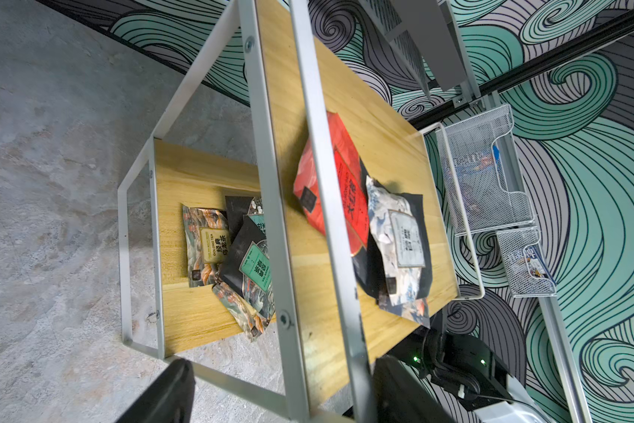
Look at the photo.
<question>Sideways adjustment for the oolong sachet located at [206, 247], in cm? Round it.</question>
<answer>The lateral move that lines the hand up with the oolong sachet located at [206, 247] is 8 cm to the left.</answer>
<question>With 39 cm more along my pointing direction, would I still be short of the oolong sachet located at [206, 247]? Yes or no?</question>
<answer>No</answer>
